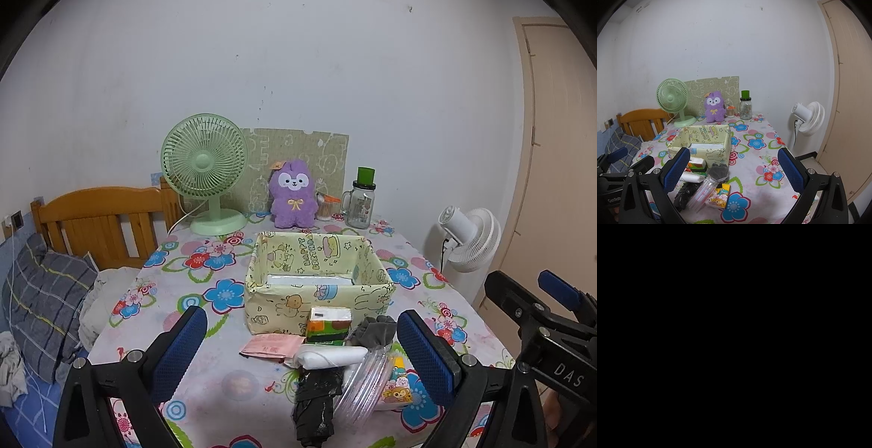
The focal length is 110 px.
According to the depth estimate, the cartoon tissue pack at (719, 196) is 206 mm from the camera.
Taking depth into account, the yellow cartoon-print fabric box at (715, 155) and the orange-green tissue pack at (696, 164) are 61 mm apart.
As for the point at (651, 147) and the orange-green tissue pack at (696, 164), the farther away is the point at (651, 147).
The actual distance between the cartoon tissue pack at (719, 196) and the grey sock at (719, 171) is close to 70 mm.
